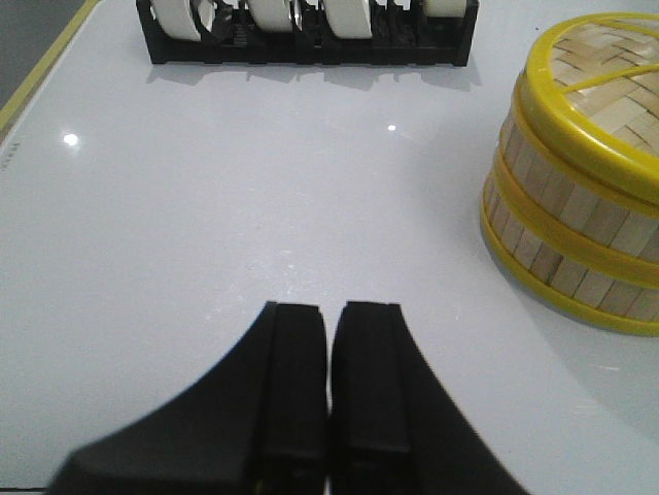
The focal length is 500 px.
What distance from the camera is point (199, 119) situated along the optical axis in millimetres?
569

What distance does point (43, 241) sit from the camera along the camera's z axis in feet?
1.456

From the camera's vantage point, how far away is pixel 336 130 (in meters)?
0.556

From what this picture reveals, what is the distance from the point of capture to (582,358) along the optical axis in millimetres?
367

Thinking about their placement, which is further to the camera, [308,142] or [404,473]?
[308,142]

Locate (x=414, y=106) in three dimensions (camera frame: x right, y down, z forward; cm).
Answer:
(9.7, -13.6, 58.6)

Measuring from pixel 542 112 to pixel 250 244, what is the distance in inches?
9.91

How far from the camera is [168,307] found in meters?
0.396

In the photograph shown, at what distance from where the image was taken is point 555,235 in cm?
36.0

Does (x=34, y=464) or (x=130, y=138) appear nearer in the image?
(x=34, y=464)

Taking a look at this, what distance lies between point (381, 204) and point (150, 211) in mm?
214

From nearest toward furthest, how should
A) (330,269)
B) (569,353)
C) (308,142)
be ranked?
1. (569,353)
2. (330,269)
3. (308,142)

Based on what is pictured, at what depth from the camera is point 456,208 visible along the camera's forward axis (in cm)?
47.2

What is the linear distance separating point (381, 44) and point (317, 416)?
0.615 meters

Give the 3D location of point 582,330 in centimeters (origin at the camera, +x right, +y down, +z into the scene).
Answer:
(19.0, 8.0, 38.3)

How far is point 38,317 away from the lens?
391 millimetres

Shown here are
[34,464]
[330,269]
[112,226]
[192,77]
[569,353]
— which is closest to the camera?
[34,464]

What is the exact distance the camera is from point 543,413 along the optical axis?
1.116 feet

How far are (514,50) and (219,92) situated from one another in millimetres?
388

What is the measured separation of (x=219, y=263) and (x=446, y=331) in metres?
0.192

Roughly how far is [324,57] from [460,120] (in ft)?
0.640

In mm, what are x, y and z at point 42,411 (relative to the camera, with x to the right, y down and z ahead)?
(-192, 125, 339)

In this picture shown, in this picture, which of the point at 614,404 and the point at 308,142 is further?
the point at 308,142
